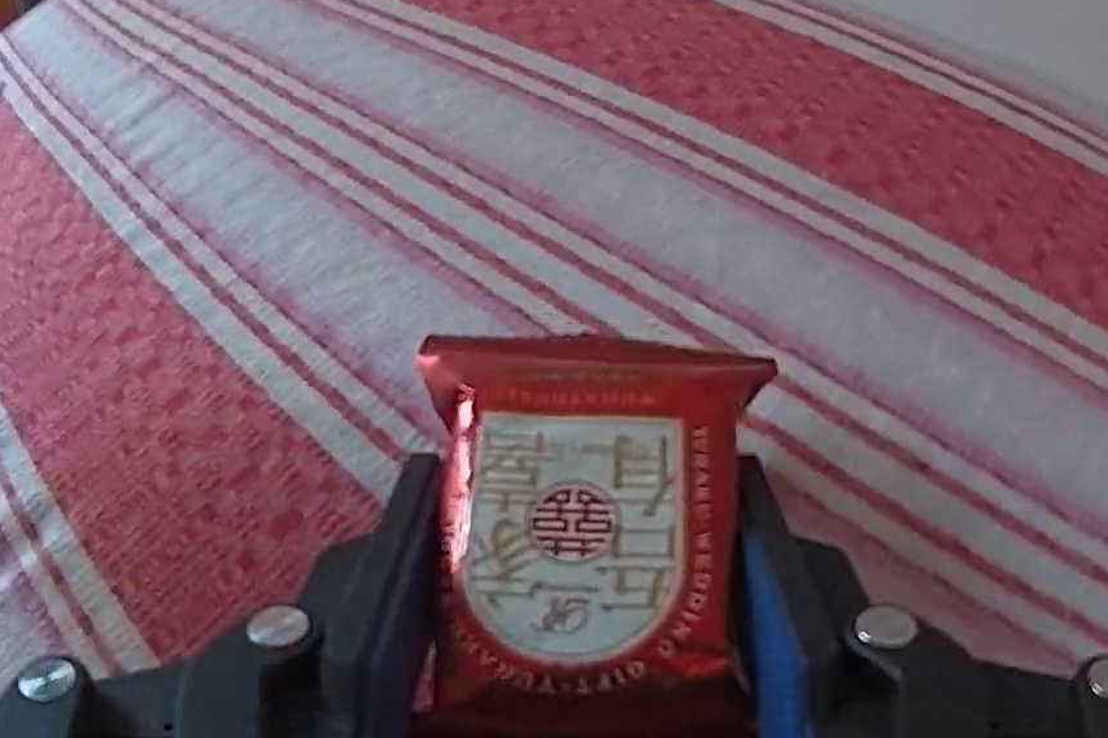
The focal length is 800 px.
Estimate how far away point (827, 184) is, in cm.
21.2
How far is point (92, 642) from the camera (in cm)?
14.1
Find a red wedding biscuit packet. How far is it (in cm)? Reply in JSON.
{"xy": [588, 488], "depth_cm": 9.8}
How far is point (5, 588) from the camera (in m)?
0.149
